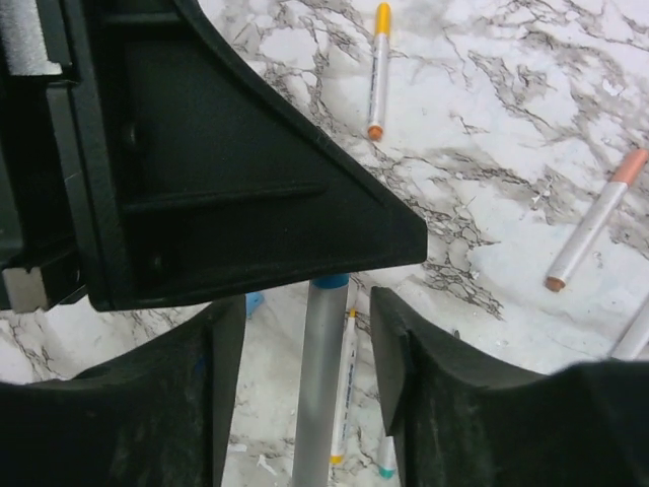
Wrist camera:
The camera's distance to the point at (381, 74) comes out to 34 cm.
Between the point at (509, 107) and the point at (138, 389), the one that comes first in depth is the point at (138, 389).
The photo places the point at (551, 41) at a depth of 32 cm.
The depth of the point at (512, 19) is 33 cm.
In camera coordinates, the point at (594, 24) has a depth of 32 cm.
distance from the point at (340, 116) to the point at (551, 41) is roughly 18 cm
